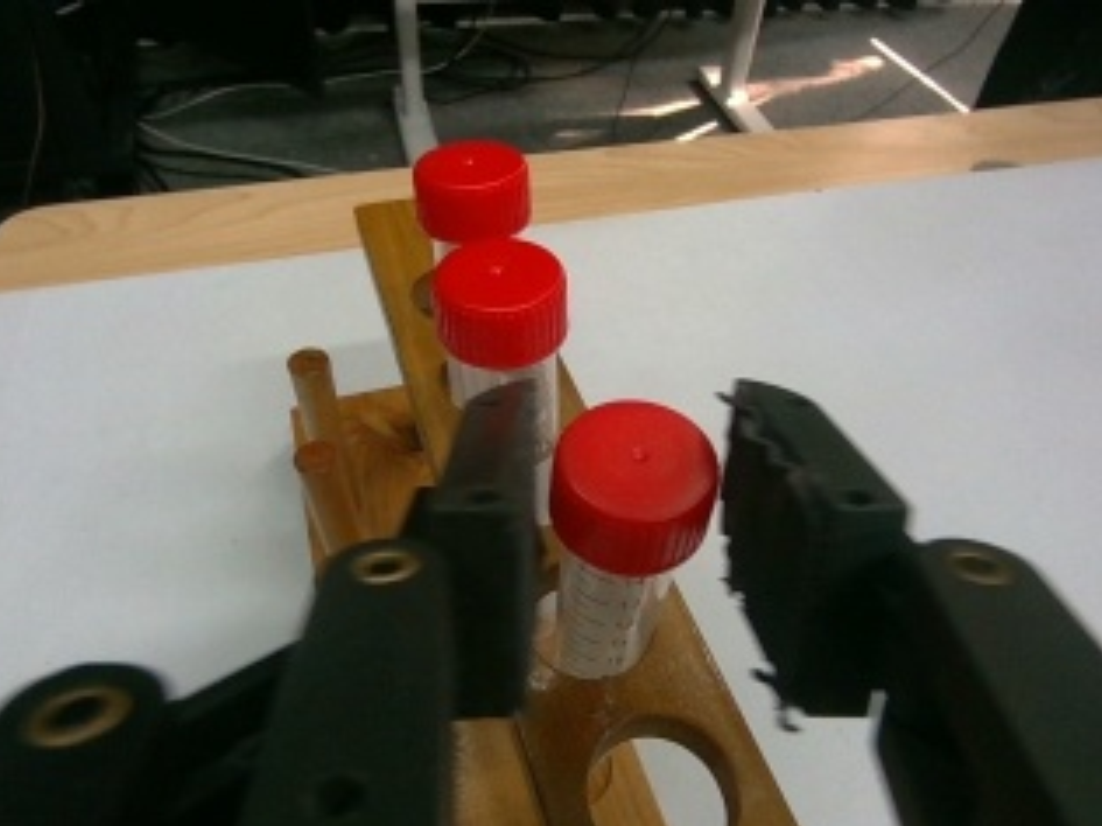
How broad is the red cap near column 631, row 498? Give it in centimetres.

1.8 centimetres.

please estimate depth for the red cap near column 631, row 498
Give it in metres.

0.083 metres.

